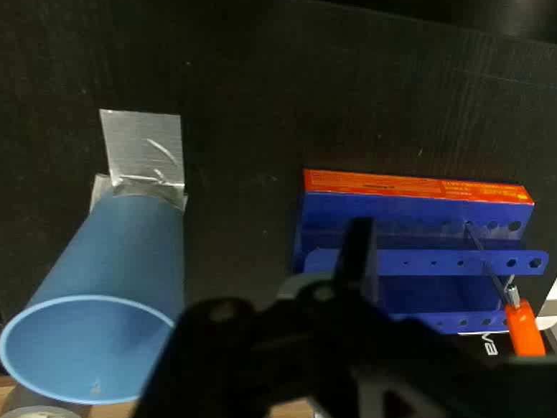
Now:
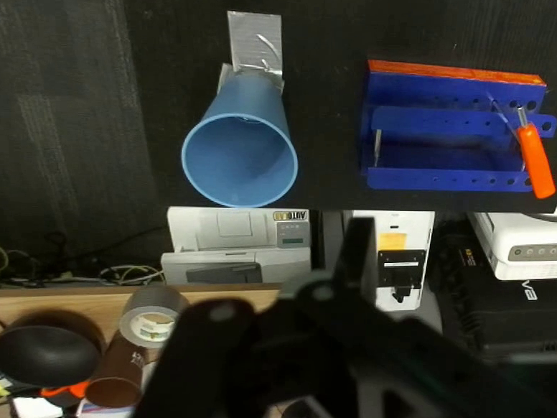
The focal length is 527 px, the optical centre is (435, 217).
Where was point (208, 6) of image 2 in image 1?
[70, 102]
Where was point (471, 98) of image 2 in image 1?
[439, 220]
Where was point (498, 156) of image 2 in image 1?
[469, 289]
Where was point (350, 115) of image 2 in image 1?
[280, 234]
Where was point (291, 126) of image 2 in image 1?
[199, 247]
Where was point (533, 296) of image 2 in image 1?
[497, 355]
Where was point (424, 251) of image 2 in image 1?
hidden
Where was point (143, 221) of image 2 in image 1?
hidden
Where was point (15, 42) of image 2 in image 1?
out of view
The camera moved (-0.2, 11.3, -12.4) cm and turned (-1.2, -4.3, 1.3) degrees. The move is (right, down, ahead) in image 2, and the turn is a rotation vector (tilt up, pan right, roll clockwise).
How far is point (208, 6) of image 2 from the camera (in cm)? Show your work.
Same point in image 1: (70, 102)
Lens distortion: small
Corrected for the turn = (70, 102) rotated by (1.2, 4.3, -1.3) degrees = (122, 104)
Disparity in y = 104 - 6 = 98 px
Pixels from centre = 104 - 217 = -113 px
Depth = (focal length * move down - pixels from centre * move ahead) / disparity = (527 * 11.3 - (-113) * (-12.4)) / 98 = (5955.1 - 1401.2) / 98 = 4553.9 / 98 = 46.5 cm
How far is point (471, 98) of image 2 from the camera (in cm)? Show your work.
Same point in image 1: (439, 220)
Lens distortion: small
Corrected for the turn = (439, 220) rotated by (1.2, 4.3, -1.3) degrees = (479, 208)
Disparity in y = 208 - 98 = 110 px
Pixels from centre = 208 - 217 = -9 px
Depth = (focal length * move down - pixels from centre * move ahead) / disparity = (527 * 11.3 - (-9) * (-12.4)) / 110 = (5955.1 - 111.6) / 110 = 5843.5 / 110 = 53.1 cm
